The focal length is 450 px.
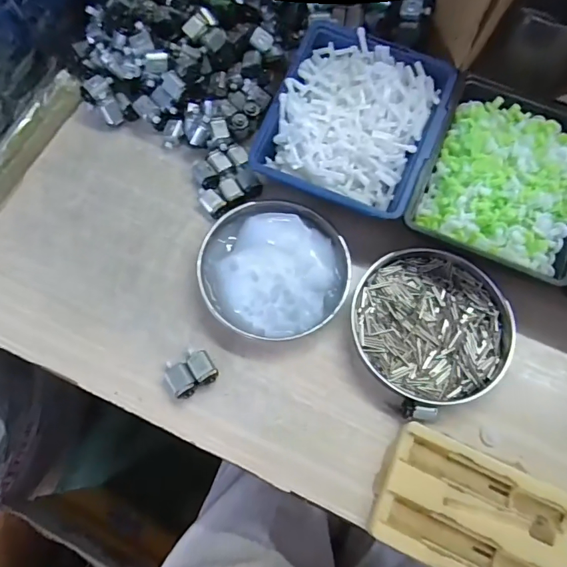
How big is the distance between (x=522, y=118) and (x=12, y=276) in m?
0.480

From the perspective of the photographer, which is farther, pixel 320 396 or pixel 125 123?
pixel 125 123

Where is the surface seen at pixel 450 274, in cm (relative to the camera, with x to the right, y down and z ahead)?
(15.1, -0.8, 40.7)

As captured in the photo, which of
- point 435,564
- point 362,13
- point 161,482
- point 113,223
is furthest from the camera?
point 161,482

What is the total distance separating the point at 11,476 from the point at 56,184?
15.26 inches

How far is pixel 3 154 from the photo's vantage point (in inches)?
17.25

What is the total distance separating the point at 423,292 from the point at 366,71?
20.9 centimetres

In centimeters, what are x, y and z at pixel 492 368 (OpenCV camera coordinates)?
(17.7, 7.2, 37.8)

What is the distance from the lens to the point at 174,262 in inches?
16.12

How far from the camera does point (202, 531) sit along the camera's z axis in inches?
16.60

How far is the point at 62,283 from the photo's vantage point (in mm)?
401

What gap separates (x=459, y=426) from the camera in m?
0.375

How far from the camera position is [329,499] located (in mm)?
350

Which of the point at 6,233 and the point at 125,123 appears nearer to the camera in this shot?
the point at 6,233

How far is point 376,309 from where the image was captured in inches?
15.61

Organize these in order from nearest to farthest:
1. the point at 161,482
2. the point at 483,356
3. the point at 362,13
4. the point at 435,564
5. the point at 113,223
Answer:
1. the point at 435,564
2. the point at 483,356
3. the point at 113,223
4. the point at 362,13
5. the point at 161,482

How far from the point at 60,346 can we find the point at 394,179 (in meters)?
0.324

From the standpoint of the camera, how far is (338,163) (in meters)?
0.396

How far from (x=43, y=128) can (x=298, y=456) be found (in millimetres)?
405

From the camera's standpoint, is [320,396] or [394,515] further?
[320,396]

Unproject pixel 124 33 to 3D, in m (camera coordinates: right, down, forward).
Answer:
(-0.153, -0.241, 0.430)

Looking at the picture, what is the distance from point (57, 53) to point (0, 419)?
14.62 inches

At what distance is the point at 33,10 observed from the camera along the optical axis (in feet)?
1.371
